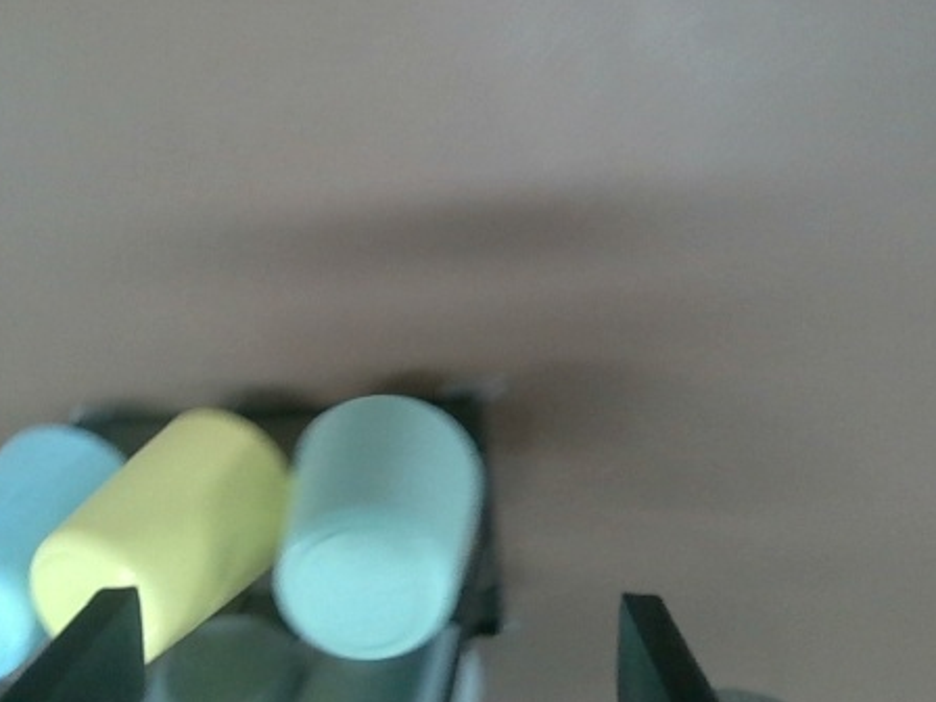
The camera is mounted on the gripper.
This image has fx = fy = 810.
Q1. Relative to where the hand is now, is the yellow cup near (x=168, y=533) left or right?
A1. left

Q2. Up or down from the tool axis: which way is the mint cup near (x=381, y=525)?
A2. down

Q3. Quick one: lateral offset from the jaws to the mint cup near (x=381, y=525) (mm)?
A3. 9 millimeters left

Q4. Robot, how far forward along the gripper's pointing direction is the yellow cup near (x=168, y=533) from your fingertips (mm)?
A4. 131 millimeters

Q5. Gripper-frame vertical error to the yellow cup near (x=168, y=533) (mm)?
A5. 36 millimeters down

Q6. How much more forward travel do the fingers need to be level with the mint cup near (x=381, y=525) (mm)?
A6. 110 millimeters

